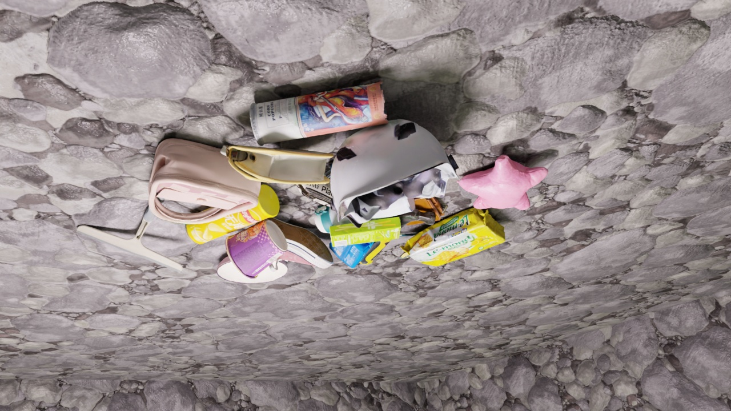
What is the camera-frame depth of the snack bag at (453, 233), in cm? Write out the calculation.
Opposite edges: (402, 257), (495, 220)
Physical size across the line of sight ≈ 25.6 cm
Size in the image = sqrt((495 - 402)^2 + (257 - 220)^2) = 100 px
Focal length ≈ 520 px
Distance from the camera = focal length * physical size / size in the image = 520 * 25.6 / 100 = 133.1 cm
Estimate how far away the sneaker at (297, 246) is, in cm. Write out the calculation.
Opposite edges: (269, 219), (332, 263)
Physical size across the line of sight ≈ 18.9 cm
Size in the image = sqrt((332 - 269)^2 + (263 - 219)^2) = 77 px
Distance from the camera = focal length * physical size / size in the image = 520 * 18.9 / 77 = 127.6 cm
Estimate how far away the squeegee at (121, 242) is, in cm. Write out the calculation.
Opposite edges: (76, 227), (182, 269)
Physical size across the line of sight ≈ 25.0 cm
Size in the image = sqrt((182 - 76)^2 + (269 - 227)^2) = 114 px
Distance from the camera = focal length * physical size / size in the image = 520 * 25.0 / 114 = 114.0 cm
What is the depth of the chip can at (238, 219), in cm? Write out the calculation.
Opposite edges: (192, 240), (277, 195)
Physical size across the line of sight ≈ 20.7 cm
Size in the image = sqrt((277 - 192)^2 + (240 - 195)^2) = 96 px
Distance from the camera = focal length * physical size / size in the image = 520 * 20.7 / 96 = 112.1 cm
